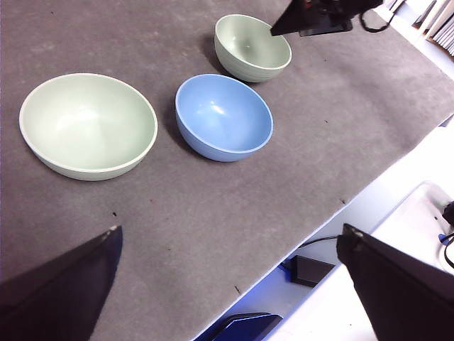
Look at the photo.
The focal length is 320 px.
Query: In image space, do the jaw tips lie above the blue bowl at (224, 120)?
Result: No.
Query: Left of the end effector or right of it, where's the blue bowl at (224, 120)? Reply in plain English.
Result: Measured against the claw, the blue bowl lies left.
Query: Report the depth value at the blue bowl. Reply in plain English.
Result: From the viewpoint of this photo, the blue bowl is 48.5 centimeters away.
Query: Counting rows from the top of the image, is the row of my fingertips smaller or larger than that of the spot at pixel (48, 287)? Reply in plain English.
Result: The row number is smaller for the fingertips.
